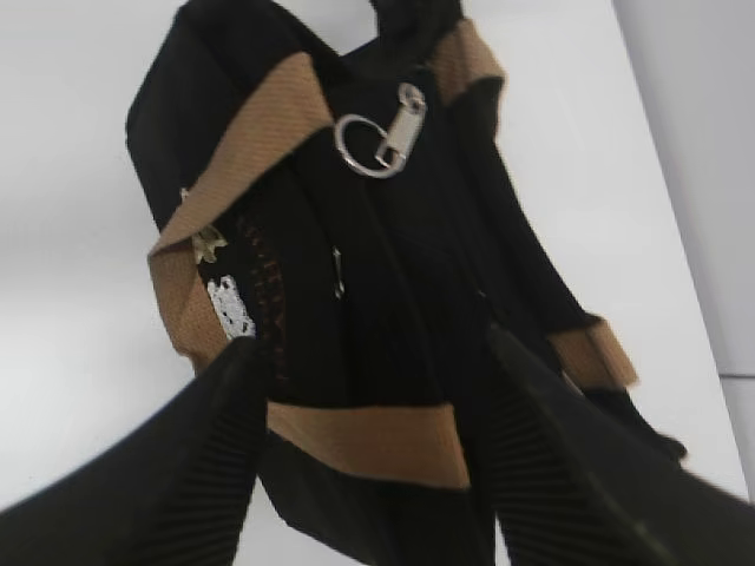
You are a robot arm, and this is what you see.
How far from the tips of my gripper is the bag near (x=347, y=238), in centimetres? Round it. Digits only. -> 9
